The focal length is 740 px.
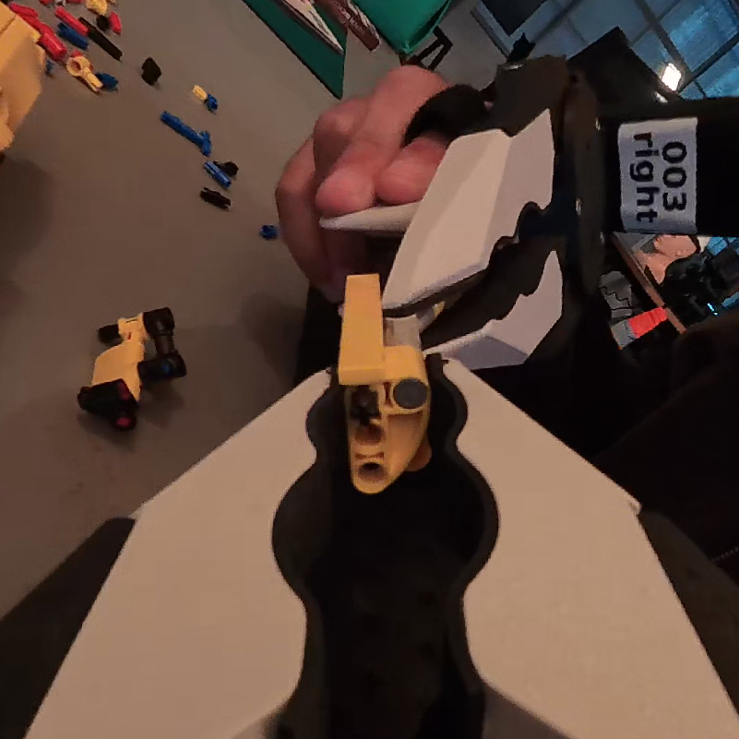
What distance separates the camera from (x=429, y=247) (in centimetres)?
17.0

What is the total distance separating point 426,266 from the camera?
16.7 centimetres

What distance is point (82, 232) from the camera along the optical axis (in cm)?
28.2

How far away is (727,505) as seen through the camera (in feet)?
1.048

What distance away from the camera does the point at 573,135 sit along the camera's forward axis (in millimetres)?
240

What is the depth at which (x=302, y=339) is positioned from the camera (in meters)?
0.353

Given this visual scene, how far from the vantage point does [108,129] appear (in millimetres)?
351

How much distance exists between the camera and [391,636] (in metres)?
0.221
